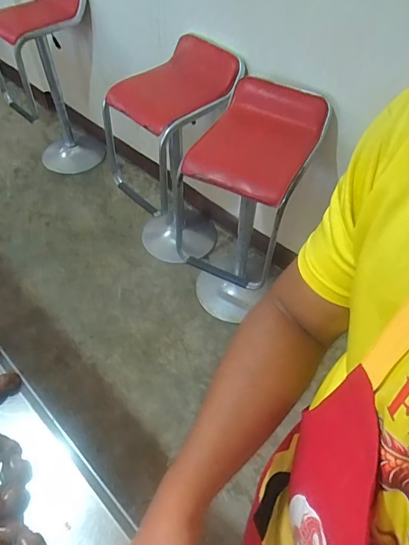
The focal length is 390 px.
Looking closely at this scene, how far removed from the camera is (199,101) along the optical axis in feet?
4.508

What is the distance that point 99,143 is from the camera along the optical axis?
101.62 inches

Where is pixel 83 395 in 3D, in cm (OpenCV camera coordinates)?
(-42.5, 43.5, 137.3)

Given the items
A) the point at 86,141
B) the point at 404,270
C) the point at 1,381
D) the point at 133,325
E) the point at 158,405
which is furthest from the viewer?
the point at 86,141

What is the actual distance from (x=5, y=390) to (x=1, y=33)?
1720 mm

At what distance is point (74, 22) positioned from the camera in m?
2.155

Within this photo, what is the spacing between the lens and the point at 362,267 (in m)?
0.316

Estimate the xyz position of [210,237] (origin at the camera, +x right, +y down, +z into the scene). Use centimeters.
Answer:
(3.2, -18.0, 200.8)

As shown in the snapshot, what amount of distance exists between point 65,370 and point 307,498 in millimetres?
1249

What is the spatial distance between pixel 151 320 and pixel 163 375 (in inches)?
10.25

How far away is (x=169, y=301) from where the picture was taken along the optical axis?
174.3 centimetres

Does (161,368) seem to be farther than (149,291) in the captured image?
No

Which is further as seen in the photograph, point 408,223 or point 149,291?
point 149,291

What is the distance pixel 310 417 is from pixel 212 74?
1.342 m

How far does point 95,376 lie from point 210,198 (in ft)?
3.721

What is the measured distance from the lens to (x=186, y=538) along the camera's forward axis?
0.356 m

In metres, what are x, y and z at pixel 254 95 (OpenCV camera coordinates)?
(0.170, -0.605, 1.328)

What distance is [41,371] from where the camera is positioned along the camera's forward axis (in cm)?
142.3

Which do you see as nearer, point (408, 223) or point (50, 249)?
point (408, 223)

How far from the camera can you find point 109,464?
4.101 feet

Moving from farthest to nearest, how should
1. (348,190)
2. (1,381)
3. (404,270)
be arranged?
1. (1,381)
2. (348,190)
3. (404,270)

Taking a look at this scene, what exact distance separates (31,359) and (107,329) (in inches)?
12.18

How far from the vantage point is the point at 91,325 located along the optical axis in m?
1.675
